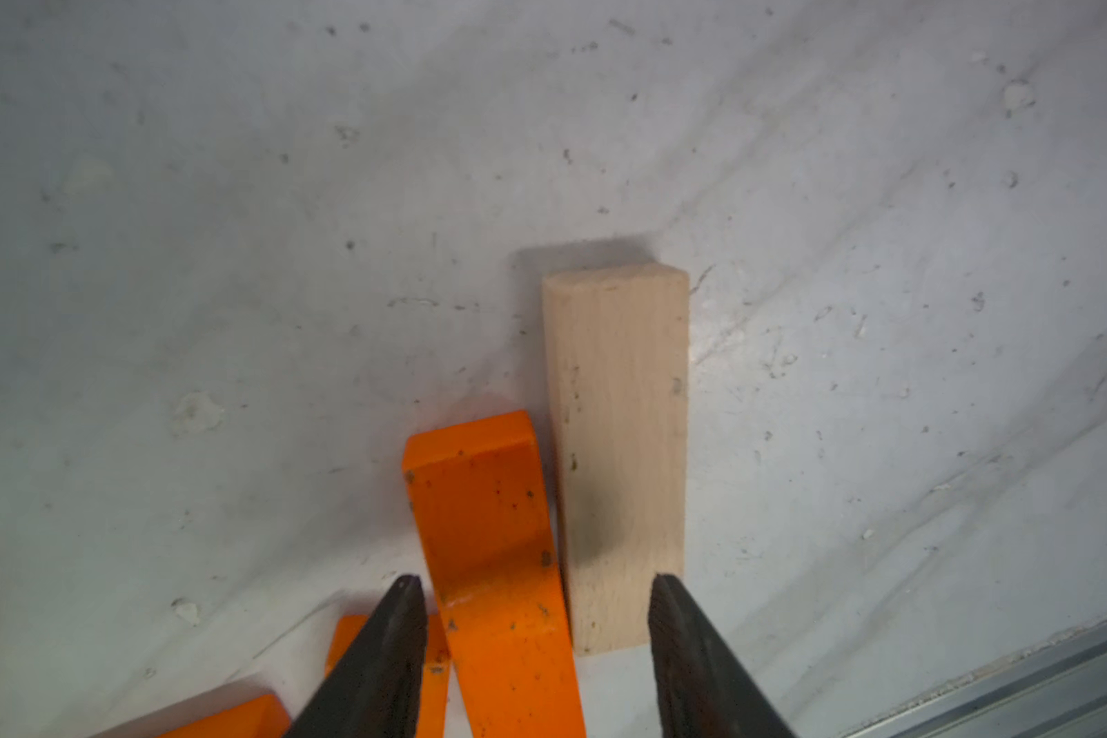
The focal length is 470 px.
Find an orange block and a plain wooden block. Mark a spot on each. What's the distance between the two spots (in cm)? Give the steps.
Orange block: at (486, 526), depth: about 10.3 cm
Plain wooden block: at (619, 433), depth: about 10.2 cm
Difference in the image plane: about 3.5 cm
Depth difference = 10.3 - 10.2 = 0.1 cm
Total distance = sqrt(difference in the image plane^2 + depth difference^2) = sqrt(3.5^2 + 0.1^2) = 3.5 cm
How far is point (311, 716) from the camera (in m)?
0.061
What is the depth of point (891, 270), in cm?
11.6
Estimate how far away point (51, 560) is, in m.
0.102
